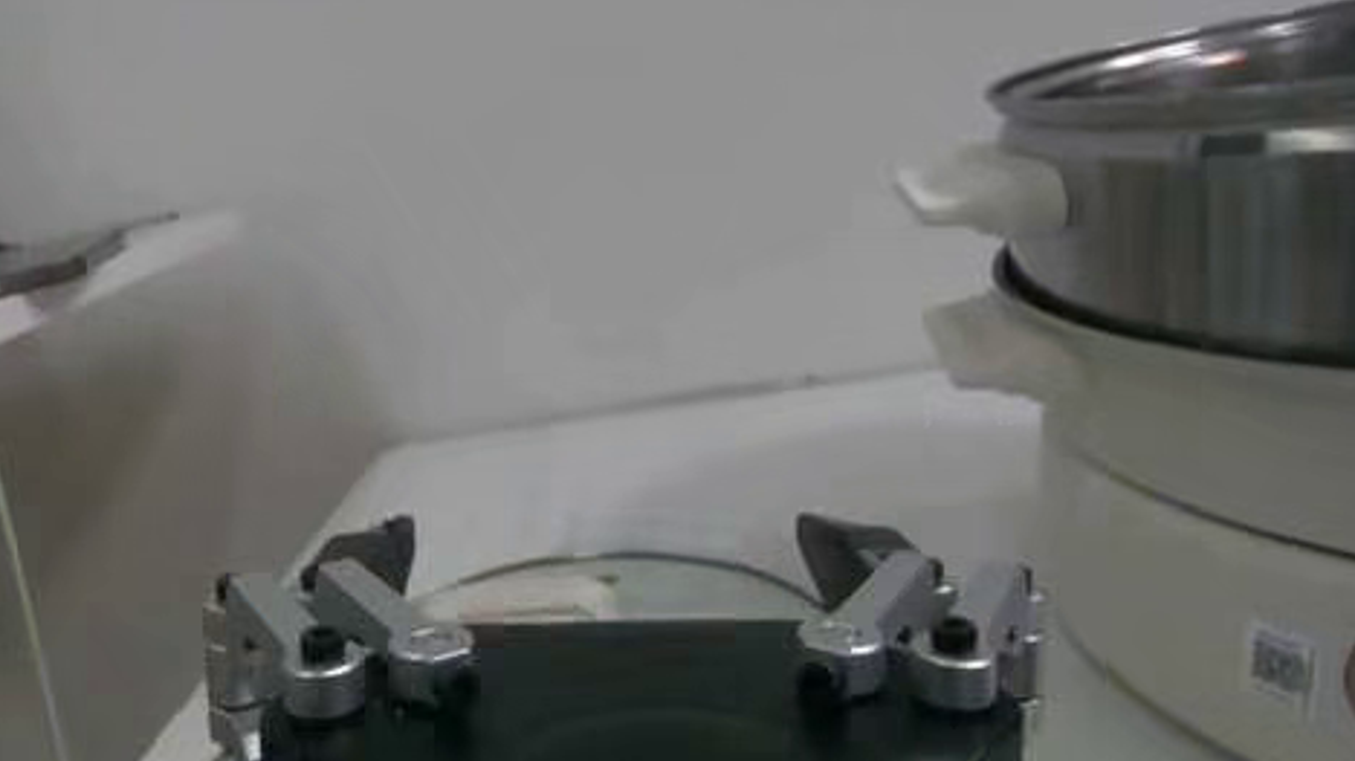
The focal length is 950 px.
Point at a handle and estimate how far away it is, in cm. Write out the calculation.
Location: (991, 192)
Edges: (898, 190), (1066, 190)
Size in pixels = 1066 - 898 = 168 px
True size: about 5.4 cm
Depth = focal length * true size / size in pixels = 950 * 5.4 / 168 = 30.5 cm
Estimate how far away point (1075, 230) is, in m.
0.308
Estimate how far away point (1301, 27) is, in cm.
42.7
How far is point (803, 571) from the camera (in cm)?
47.2
